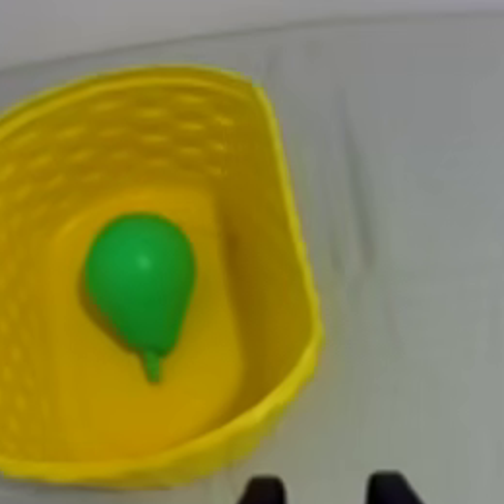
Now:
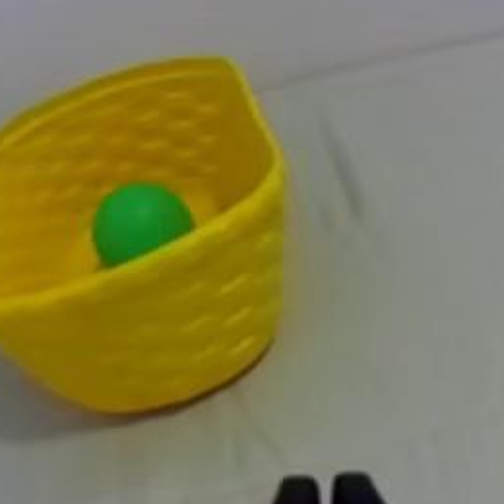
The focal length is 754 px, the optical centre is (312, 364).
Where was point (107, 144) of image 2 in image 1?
[101, 136]
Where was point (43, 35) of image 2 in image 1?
out of view
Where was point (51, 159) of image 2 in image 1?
[36, 154]
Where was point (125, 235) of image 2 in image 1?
[124, 291]
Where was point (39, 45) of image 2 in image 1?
out of view
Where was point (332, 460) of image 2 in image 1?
out of view
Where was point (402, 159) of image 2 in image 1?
[424, 183]
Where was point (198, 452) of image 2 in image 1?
out of view
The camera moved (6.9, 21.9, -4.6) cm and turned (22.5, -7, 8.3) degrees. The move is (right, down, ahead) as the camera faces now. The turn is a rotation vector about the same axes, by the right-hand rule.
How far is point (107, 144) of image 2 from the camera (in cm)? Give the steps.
In image 1: (101, 136)
Lens distortion: too large to triangulate
Estimated depth ≈ 52.4 cm
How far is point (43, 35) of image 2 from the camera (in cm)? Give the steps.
In image 1: out of view, so can't triangulate
Estimated depth ≈ 59.4 cm
